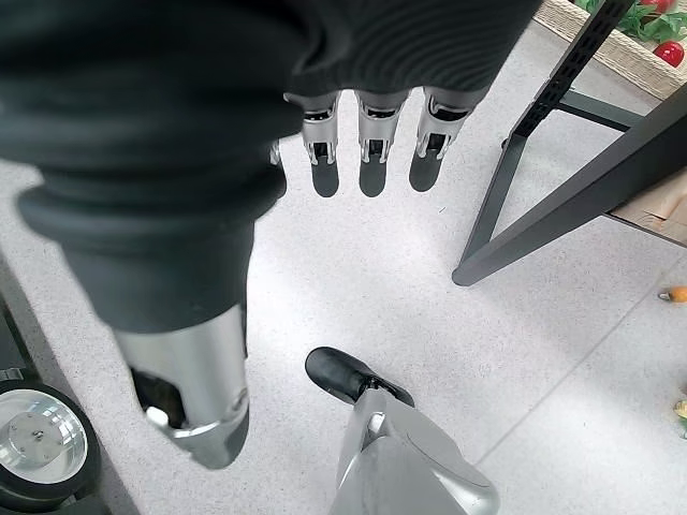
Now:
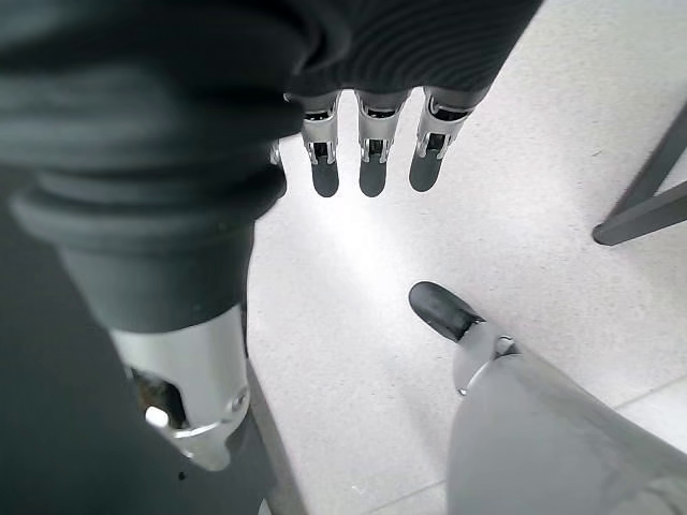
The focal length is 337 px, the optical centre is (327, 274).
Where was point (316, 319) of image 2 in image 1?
hidden
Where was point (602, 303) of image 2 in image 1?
[474, 337]
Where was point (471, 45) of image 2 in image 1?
on the gripper
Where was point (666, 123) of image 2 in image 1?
[487, 180]
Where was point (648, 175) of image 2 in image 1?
[482, 224]
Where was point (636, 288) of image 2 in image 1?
[496, 319]
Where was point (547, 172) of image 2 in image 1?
[406, 229]
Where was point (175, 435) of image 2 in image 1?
on the gripper
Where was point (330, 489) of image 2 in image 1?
out of view
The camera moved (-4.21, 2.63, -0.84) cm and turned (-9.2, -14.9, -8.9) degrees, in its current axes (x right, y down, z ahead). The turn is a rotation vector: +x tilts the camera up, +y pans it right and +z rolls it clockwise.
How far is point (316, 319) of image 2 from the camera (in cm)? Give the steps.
Same point in image 1: hidden, so can't triangulate
Estimated depth ≈ 58.9 cm
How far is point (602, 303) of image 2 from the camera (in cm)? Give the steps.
Same point in image 1: (474, 337)
Lens distortion: small
With the camera's turn undone = (474, 337) rotated by (9.2, 14.9, 8.9) degrees = (579, 320)
Parallax in x = 579 - 602 = -23 px
Pixels from centre = 579 - 327 = 252 px
Depth = (focal length · move right - pixels from centre · move ahead) / parallax = (337 · (-4.21) - 252 · (-0.84)) / (-23) = (-1418.77 - (-211.68)) / (-23) = -1207.09 / (-23) = 52.5 cm
